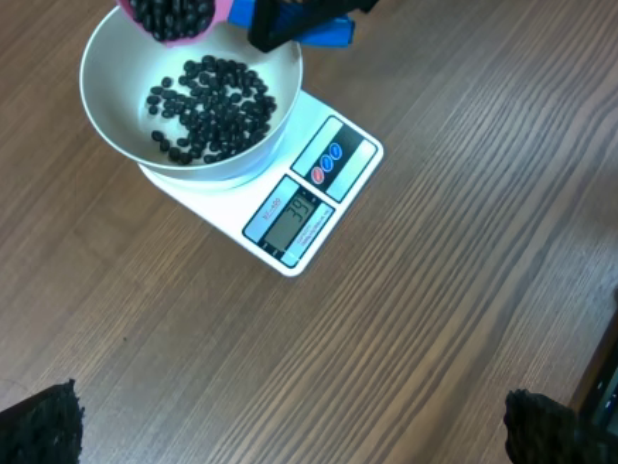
Query: Approach-axis distance from fingertips to the bowl seen at (127,62), please.
Result: Estimated 34 centimeters.
Query: How far must the end effector travel sideways and vertically to aim directly at the bowl seen at (127,62)?
Result: Translate 15 centimeters left and 5 centimeters up.
Query: What's the approach distance from the fingertips to the white scale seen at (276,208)?
Result: It's 31 centimeters.
